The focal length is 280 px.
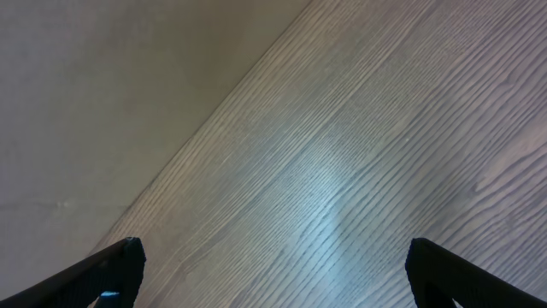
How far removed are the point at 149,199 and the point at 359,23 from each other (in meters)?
0.479

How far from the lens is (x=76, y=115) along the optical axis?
1.069 feet

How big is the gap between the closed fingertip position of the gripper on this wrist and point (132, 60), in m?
0.321

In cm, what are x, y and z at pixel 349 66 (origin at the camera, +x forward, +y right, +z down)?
(43.9, 12.4, -13.7)

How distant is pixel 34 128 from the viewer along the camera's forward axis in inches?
11.87

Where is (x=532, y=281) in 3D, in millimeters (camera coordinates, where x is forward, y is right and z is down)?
(323, 307, 150)

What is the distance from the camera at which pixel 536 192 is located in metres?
0.336

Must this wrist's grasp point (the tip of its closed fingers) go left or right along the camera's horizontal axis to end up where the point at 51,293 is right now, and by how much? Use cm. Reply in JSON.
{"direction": "left", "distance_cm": 4.7}

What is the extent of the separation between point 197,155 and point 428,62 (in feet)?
1.305

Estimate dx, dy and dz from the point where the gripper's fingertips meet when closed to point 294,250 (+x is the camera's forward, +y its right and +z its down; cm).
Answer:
(32.0, 3.5, 11.1)

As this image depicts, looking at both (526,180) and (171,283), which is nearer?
(526,180)

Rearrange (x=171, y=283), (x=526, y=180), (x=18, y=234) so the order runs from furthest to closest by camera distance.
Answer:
(x=171, y=283) → (x=18, y=234) → (x=526, y=180)

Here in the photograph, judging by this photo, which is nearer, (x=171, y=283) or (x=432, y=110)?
(x=432, y=110)

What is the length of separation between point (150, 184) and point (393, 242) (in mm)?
422

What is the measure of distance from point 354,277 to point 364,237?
57 millimetres

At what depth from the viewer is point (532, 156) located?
0.343 metres

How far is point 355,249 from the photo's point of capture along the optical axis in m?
0.389

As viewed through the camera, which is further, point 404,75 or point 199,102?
point 199,102

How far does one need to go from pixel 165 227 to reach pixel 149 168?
0.109 m

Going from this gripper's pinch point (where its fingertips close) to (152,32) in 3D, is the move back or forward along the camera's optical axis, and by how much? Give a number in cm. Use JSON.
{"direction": "forward", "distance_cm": 22.8}

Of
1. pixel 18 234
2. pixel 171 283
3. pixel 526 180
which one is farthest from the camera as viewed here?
pixel 171 283

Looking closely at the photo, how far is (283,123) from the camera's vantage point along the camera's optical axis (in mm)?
457

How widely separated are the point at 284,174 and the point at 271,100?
5.08 inches

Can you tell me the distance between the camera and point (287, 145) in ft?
1.470

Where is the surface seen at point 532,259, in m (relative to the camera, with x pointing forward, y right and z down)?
(0.326, 0.310, 0.126)

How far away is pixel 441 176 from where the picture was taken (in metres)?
0.371

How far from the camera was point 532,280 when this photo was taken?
1.061 ft
